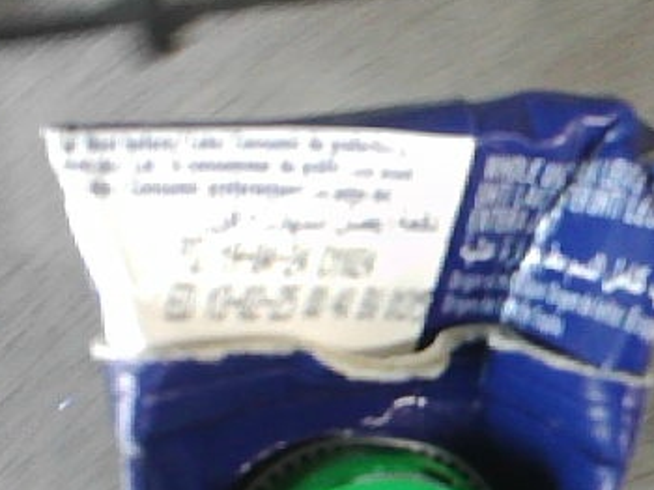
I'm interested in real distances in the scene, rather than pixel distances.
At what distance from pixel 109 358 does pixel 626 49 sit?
394mm

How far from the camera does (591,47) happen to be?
1.379 feet

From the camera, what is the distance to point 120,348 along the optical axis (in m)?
0.076

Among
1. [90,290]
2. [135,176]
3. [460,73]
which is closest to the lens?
[135,176]

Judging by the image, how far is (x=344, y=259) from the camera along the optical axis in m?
0.079

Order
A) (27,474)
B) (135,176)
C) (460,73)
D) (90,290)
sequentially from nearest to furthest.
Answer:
(135,176) < (27,474) < (90,290) < (460,73)

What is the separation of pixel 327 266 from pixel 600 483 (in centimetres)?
3.1

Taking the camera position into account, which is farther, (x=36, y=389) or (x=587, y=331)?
(x=36, y=389)

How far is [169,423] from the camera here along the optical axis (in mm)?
77

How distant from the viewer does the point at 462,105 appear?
8.0 cm

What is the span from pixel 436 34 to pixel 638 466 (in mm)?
203

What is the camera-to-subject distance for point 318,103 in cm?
38.8

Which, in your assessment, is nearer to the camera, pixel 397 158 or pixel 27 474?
pixel 397 158

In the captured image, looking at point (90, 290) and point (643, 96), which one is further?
point (643, 96)

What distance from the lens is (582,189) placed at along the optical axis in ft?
0.260

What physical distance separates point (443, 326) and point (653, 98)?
36.8 centimetres

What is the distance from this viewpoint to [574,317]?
81 mm

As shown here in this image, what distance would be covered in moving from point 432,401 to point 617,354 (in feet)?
0.058

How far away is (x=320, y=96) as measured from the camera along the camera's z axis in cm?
38.8

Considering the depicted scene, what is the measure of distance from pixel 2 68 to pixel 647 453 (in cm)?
29.2

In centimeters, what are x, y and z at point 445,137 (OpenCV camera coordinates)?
(1.0, -0.9, 7.6)

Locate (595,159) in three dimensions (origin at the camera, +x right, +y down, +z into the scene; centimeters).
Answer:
(2.3, -0.7, 7.9)

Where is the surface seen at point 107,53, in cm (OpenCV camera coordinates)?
(-8.7, -7.6, 37.6)
